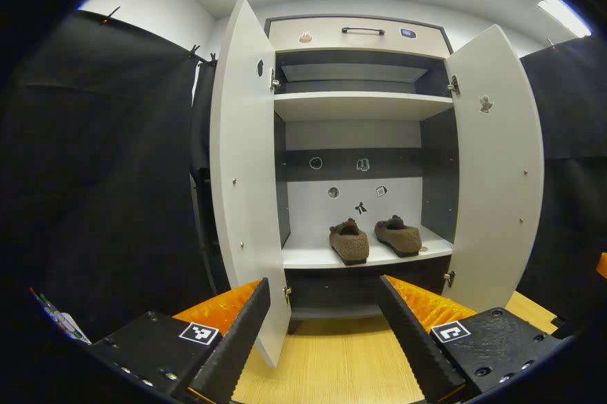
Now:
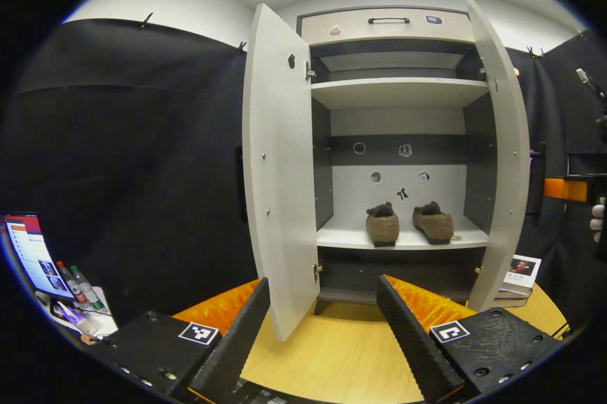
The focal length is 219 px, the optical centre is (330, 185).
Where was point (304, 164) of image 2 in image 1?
[268, 178]
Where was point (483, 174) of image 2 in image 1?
[440, 186]
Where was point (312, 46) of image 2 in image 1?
[278, 53]
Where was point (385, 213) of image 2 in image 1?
[351, 231]
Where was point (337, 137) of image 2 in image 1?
[292, 151]
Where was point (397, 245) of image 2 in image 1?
[368, 262]
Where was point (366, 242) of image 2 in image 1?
[334, 261]
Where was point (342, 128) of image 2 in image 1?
[297, 142]
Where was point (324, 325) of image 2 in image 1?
[302, 344]
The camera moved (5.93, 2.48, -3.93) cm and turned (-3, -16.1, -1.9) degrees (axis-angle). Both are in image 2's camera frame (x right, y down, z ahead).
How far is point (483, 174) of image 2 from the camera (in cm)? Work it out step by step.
In image 1: (440, 186)
Lens distortion: too large to triangulate
Depth ~ 53.4 cm
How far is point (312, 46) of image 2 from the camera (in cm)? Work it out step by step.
In image 1: (278, 53)
Lens distortion: too large to triangulate
Depth ~ 51.2 cm
